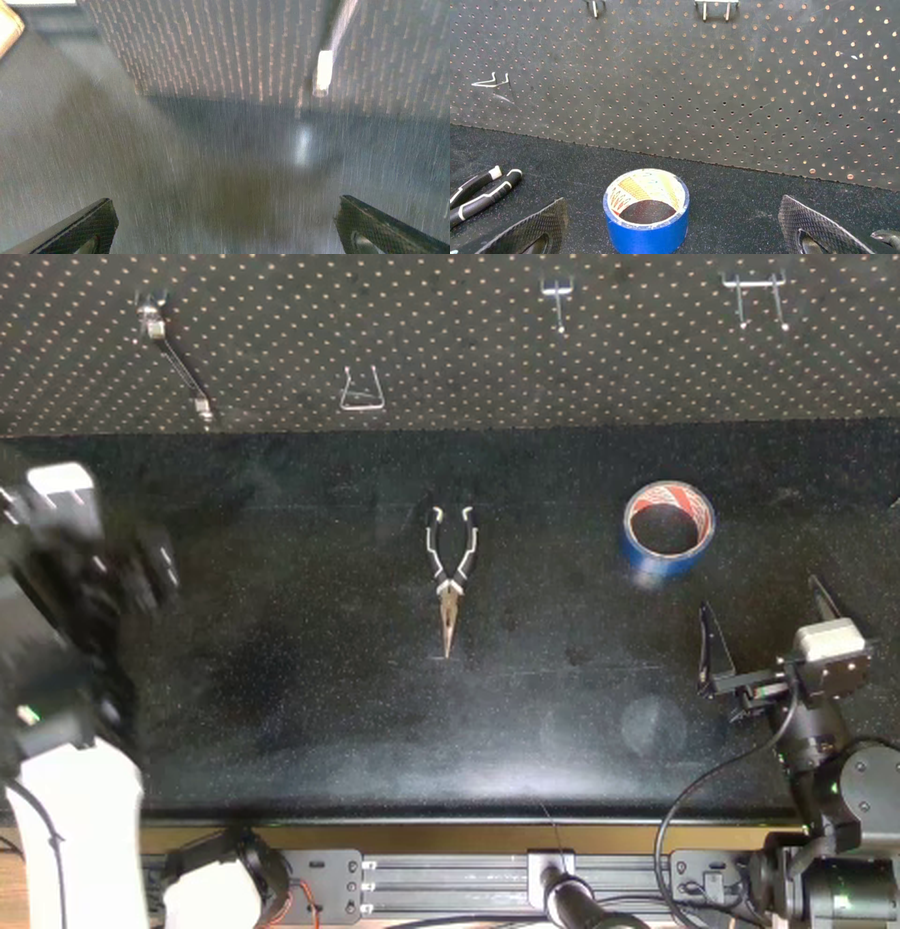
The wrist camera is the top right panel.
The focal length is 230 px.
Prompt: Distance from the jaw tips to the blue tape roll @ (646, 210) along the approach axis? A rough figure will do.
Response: 5 in

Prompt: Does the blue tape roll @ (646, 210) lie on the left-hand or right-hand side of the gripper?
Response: Left

